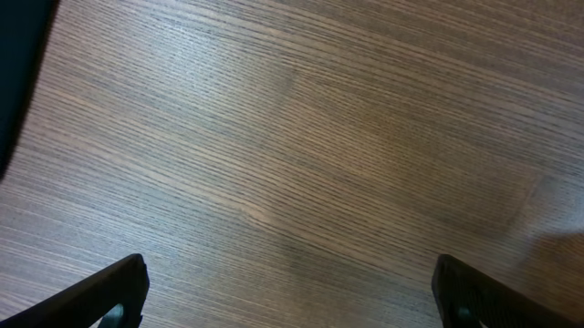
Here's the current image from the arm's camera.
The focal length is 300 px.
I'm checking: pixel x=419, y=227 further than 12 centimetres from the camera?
Yep
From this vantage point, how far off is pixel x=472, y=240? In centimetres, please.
19.2
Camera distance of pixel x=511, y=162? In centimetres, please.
17.9
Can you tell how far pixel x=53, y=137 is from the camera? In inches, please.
7.4
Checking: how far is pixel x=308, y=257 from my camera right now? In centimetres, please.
19.9
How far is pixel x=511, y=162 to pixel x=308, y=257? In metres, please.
0.140
